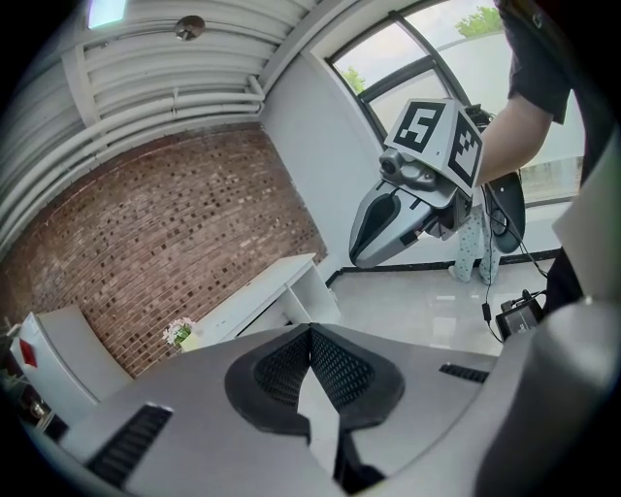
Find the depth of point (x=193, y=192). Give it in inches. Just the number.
46.3

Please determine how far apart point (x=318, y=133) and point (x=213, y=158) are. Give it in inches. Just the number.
47.9

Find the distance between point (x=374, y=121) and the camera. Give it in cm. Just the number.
120.5

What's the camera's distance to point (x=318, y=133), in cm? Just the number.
143.0

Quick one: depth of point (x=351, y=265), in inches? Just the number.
85.5

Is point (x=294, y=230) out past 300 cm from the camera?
no

